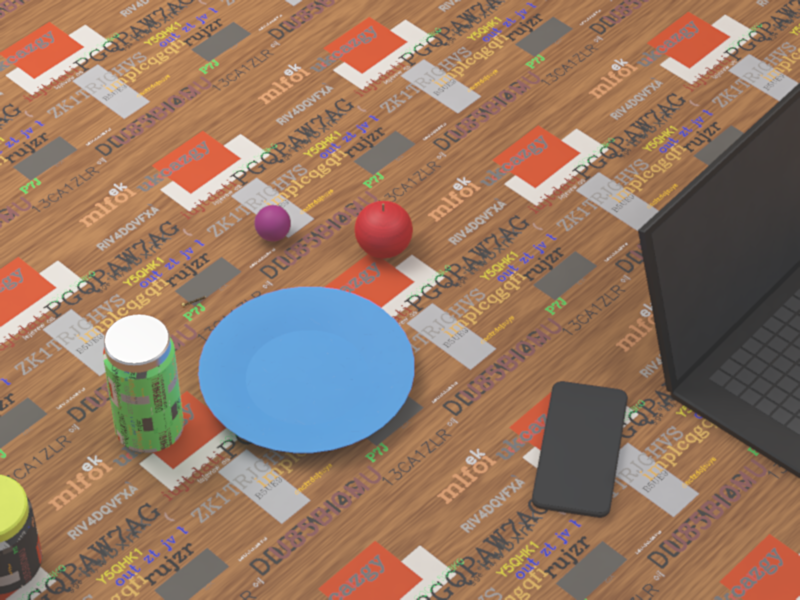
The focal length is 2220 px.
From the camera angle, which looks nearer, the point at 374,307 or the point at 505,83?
the point at 374,307

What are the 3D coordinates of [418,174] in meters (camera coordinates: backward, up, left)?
(-2.482, 0.140, -0.021)

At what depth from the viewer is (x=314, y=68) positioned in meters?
2.599

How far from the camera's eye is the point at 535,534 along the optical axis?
2155 millimetres

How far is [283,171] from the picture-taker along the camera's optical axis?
248.7 centimetres

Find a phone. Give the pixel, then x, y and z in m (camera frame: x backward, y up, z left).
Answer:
(580, 449), at (-2.213, -0.149, -0.180)

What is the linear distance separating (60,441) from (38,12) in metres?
0.659

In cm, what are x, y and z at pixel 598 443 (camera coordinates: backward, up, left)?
(-221.8, -14.3, -19.8)

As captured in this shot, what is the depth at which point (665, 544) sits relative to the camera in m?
2.146

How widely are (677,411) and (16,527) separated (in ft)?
2.213

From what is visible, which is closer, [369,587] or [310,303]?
[369,587]

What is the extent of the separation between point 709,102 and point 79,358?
0.788 meters

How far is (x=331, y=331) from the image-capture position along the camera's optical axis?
232.3cm

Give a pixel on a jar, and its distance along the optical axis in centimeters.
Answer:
(143, 383), 213.7 centimeters

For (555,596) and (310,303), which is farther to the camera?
(310,303)

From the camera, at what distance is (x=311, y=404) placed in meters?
2.259

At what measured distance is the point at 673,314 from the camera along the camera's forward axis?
7.261ft

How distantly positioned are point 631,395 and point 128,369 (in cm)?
51.8

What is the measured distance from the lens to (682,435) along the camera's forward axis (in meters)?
2.235
